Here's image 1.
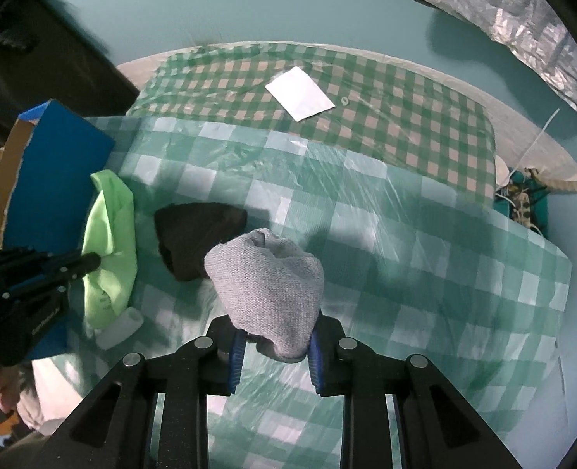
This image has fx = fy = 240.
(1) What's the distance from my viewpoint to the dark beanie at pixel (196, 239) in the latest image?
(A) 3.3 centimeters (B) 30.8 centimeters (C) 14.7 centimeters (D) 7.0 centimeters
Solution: C
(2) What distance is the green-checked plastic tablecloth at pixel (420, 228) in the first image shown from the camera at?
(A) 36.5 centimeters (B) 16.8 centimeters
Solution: B
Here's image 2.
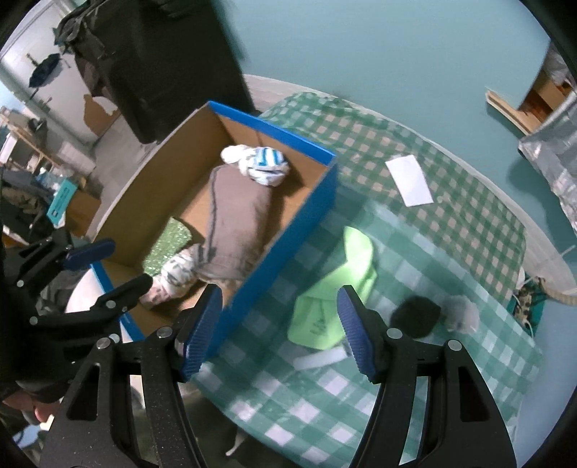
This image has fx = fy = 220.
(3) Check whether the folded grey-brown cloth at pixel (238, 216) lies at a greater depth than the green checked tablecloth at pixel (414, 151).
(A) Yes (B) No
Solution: B
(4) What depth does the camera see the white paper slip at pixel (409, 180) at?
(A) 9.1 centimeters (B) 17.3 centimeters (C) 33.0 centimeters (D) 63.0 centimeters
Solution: D
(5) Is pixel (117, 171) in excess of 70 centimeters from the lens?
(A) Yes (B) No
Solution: A
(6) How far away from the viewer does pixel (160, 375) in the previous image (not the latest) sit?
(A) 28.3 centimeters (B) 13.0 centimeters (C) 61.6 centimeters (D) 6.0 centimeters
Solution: D
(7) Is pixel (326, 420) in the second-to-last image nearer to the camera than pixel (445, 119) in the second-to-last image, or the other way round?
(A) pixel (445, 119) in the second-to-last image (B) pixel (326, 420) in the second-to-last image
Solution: B
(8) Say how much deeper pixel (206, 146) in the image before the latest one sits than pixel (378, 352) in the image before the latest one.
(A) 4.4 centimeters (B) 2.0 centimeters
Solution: A
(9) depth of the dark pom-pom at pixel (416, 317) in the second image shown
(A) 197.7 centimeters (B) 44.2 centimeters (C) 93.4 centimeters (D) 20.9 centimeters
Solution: D
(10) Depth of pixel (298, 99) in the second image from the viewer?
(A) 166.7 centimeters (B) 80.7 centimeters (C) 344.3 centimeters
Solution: B
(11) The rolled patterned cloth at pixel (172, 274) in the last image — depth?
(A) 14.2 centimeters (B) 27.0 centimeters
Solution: B
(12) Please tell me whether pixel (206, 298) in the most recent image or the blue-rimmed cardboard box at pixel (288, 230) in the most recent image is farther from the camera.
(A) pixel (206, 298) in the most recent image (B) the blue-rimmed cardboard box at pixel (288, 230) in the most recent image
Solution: B
